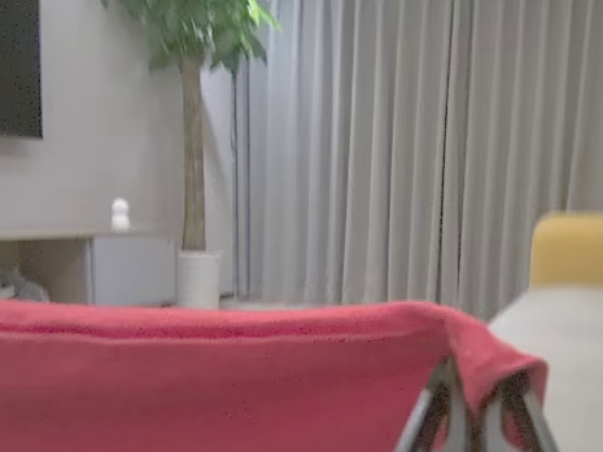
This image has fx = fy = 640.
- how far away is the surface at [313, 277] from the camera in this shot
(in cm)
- 418.6 cm
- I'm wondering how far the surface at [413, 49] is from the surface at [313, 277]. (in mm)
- 1508 mm
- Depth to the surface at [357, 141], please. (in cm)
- 405.4 cm
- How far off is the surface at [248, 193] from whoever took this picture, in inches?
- 172.3 in
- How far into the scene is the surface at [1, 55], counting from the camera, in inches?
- 113.8 in
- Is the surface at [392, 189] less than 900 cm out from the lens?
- yes
